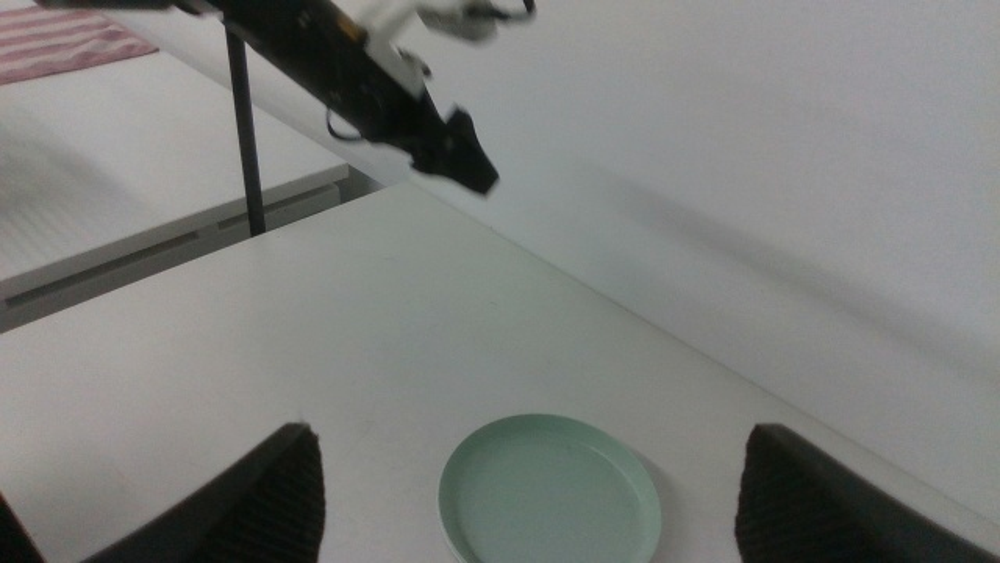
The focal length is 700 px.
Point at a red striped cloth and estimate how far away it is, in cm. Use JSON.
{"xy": [71, 44], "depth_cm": 133.8}
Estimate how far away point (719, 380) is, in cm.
73.6
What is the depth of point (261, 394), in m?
0.68
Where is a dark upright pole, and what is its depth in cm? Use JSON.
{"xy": [242, 133], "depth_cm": 82.8}
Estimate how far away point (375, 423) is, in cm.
65.8
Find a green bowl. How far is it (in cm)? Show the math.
Location: (552, 488)
Edges: (439, 488), (655, 488)
Apparent span = 655 - 439 = 216 px
Real span ≈ 18.2 cm
Distance from the camera = focal length × real span / apparent span = 700 × 18.2 / 216 = 59.0 cm
